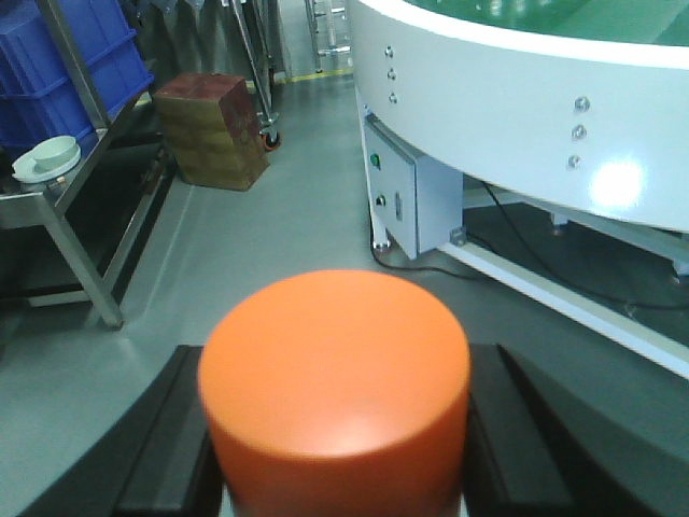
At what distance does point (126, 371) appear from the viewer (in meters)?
1.441

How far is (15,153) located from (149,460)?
5.766 ft

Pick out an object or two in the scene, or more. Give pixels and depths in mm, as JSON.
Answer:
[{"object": "conveyor", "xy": [517, 96], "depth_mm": 745}, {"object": "capacitor", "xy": [335, 376], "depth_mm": 80}]

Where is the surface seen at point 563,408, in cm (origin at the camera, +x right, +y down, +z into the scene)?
(3.4, 2.6, 8.4)

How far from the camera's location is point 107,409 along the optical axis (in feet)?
4.437

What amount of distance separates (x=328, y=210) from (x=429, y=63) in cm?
106.0

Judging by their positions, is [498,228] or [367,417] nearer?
[367,417]

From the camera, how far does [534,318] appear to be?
141.2cm

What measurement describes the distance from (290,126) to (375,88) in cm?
142.5

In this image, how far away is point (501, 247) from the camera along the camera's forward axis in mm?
1614

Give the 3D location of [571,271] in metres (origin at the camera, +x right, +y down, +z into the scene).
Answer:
(0.638, 0.089, 1.505)

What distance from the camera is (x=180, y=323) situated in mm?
1546

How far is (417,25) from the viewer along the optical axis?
0.839 metres

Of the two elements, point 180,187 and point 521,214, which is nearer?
point 521,214

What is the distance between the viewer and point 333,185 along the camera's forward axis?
200.0cm

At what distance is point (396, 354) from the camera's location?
83 mm

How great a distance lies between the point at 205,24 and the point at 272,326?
9.247ft
